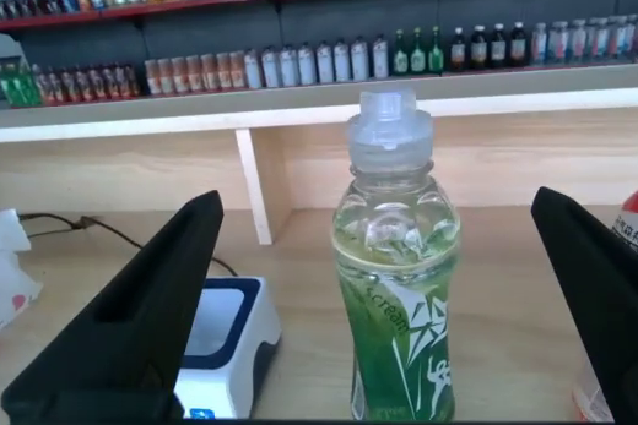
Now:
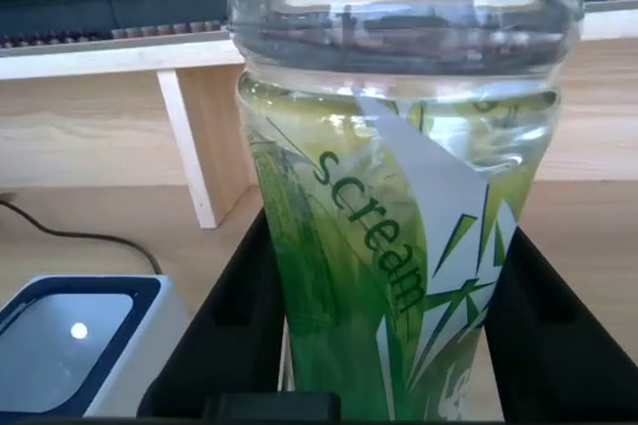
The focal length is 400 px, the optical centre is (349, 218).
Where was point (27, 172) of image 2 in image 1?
[111, 198]
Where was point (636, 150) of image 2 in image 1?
[601, 178]
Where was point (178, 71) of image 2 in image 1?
[251, 129]
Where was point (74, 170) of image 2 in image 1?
[149, 197]
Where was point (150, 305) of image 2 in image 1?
[256, 296]
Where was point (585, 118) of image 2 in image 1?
[559, 153]
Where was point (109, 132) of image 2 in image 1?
[180, 167]
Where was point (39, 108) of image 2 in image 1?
[126, 149]
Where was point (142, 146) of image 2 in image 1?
[206, 178]
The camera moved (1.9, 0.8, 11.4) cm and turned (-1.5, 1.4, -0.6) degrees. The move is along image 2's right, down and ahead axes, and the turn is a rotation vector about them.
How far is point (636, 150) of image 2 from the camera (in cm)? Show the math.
Match in image 1: (601, 178)
Lens distortion: small
Corrected for the turn = (601, 178) rotated by (1.5, -1.4, 0.6) degrees = (589, 171)
Shift in x = 589 - 636 = -47 px
Pixels from centre = 589 - 349 = 240 px
Depth = (focal length * move right - pixels from centre * move ahead) / shift = (400 * 1.9 - 240 * 11.4) / (-47) = (760 - 2736) / (-47) = -1976 / (-47) = 42.0 cm
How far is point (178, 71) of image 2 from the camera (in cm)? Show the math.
Match in image 1: (251, 129)
Lens distortion: small
Corrected for the turn = (251, 129) rotated by (1.5, -1.4, 0.6) degrees = (241, 116)
Shift in x = 241 - 178 = 63 px
Pixels from centre = 241 - 349 = -108 px
Depth = (focal length * move right - pixels from centre * move ahead) / shift = (400 * 1.9 - (-108) * 11.4) / 63 = (760 - (-1231.2)) / 63 = 1991.2 / 63 = 31.6 cm
